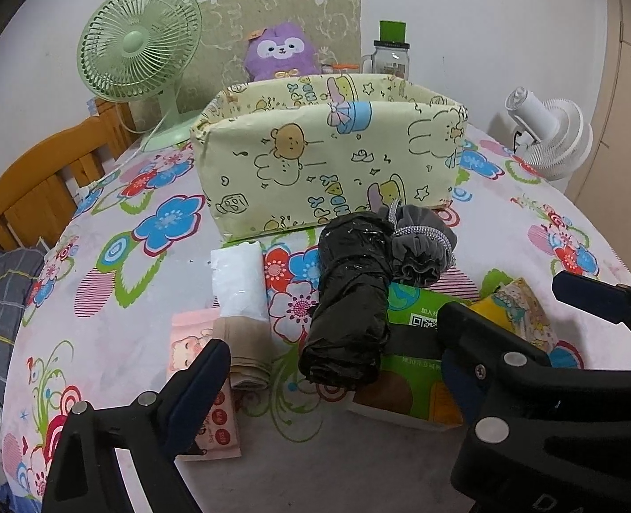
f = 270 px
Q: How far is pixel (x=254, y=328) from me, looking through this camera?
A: Approx. 14.1 cm
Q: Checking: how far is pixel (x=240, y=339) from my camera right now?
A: Approx. 13.3 cm
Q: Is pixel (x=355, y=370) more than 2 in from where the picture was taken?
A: Yep
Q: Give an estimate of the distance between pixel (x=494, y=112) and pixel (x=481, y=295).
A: Approx. 80.7 cm
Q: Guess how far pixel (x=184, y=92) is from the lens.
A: Approx. 49.7 cm
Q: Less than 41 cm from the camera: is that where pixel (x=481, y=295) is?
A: Yep
